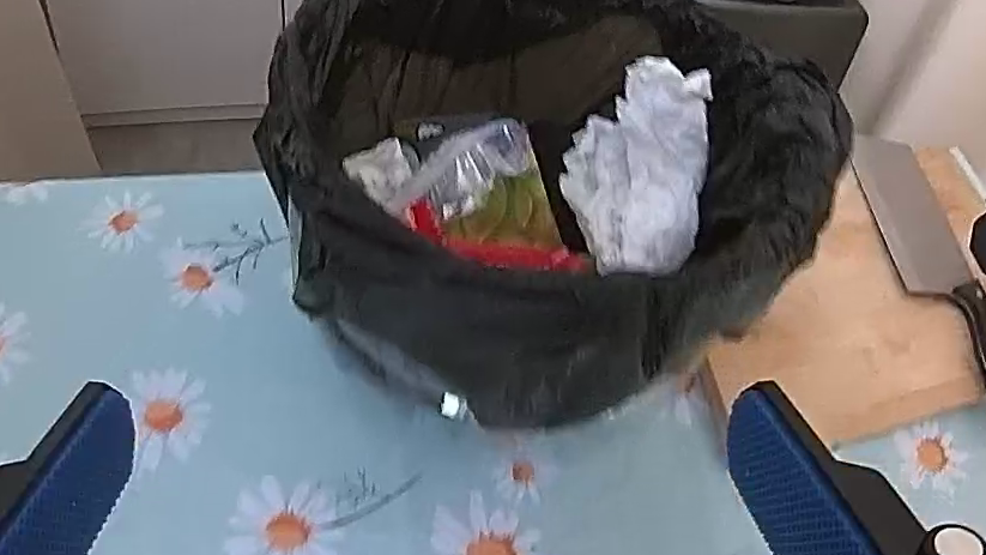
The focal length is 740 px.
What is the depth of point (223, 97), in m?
1.587
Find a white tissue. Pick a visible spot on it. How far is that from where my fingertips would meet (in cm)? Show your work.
Where the fingertips would meet: pixel (426, 376), depth ≈ 13.1 cm
White tissue: pixel (631, 174), depth ≈ 36.8 cm
Forward = object depth - fingertip depth = 36.8 - 13.1 = 23.7 cm
Right of the fingertips ≈ 10.5 cm
Down from the fingertips ≈ -3.9 cm
Distance = √(forward² + right² + down²) = √(23.7² + 10.5² + (-3.9)²) = 26.2 cm
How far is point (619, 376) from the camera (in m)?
0.265
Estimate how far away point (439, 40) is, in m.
0.428
